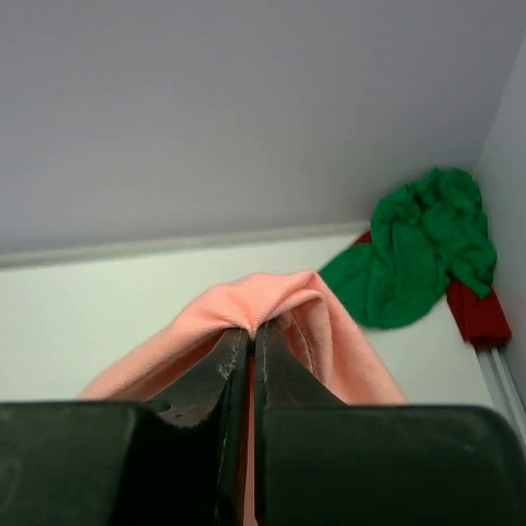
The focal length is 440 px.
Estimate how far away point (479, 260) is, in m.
0.743
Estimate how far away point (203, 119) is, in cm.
68.6
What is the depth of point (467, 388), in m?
0.664
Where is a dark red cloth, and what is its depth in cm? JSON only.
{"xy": [480, 318], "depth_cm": 71.7}
